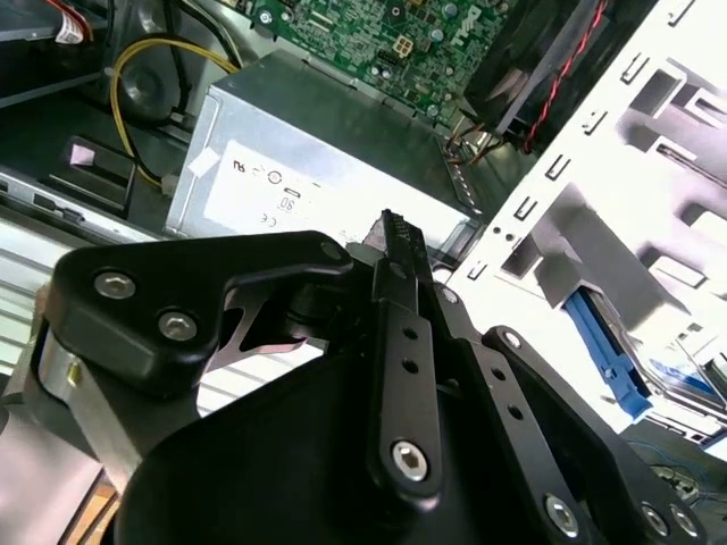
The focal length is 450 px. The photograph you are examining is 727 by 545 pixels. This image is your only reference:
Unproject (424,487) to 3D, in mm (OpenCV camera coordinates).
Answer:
(8, 29, 60)

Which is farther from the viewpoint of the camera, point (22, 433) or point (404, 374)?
point (22, 433)

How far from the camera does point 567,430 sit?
95 mm

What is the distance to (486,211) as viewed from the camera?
234 millimetres

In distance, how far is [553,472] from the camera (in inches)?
2.82

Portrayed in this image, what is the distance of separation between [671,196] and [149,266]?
0.408 m

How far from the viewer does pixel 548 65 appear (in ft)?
0.587

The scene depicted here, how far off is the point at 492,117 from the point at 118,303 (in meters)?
0.204

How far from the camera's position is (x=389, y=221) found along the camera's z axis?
0.498 ft

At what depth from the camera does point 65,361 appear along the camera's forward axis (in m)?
0.075

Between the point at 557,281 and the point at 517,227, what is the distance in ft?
0.695

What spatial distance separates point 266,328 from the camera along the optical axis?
107mm

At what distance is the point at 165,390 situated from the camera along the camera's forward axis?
0.072 m

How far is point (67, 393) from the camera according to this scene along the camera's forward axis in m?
0.077

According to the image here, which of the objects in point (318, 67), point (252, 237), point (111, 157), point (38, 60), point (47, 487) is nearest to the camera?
point (252, 237)

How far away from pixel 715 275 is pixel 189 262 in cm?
46.3

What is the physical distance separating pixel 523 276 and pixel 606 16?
223 mm

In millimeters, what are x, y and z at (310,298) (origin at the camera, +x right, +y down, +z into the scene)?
(-12, 7, 108)

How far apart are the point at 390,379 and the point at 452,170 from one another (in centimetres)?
21.1

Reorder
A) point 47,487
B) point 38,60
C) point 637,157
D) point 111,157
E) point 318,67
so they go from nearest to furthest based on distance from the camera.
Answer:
1. point 111,157
2. point 38,60
3. point 318,67
4. point 637,157
5. point 47,487

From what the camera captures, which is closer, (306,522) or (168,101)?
(306,522)

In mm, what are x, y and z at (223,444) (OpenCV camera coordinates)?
(-19, 24, 62)

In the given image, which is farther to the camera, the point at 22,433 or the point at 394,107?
the point at 22,433
